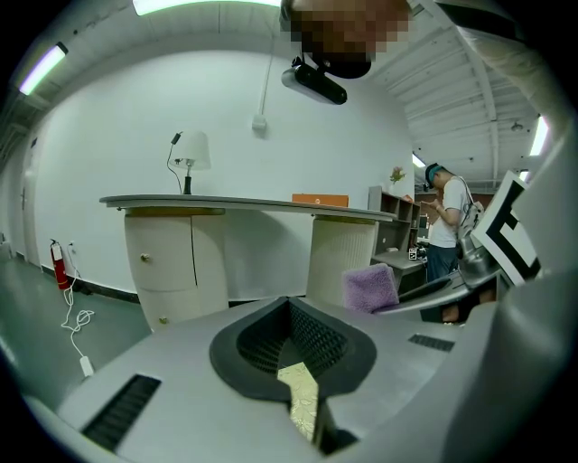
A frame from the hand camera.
**Question:** I want to know how far the surface at [263, 195] is from the camera. Reply in plain English.
**Answer:** The image puts the surface at [263, 195] at a depth of 86.6 centimetres.

**Question:** distance from the surface at [194, 269] to the surface at [182, 221]? Reply in plain English.
**Answer:** Taking depth into account, the surface at [194, 269] and the surface at [182, 221] are 15.2 centimetres apart.

**Question:** Which one is closer up, the surface at [194, 269] or the surface at [376, 157]? Reply in plain English.
**Answer:** Of the surface at [376, 157] and the surface at [194, 269], the one nearer the lens is the surface at [194, 269].

**Question:** Are the camera and the surface at [335, 138] more than 39 centimetres apart? True or false?
**Answer:** true

**Question:** From the camera's viewpoint, is the surface at [248, 155] closer in than the surface at [195, 143]? True or false?
**Answer:** false

**Question:** I'd like to know the distance between the surface at [335, 138] and the surface at [248, 155]. Reply in plain English.
**Answer:** Taking depth into account, the surface at [335, 138] and the surface at [248, 155] are 70.7 centimetres apart.

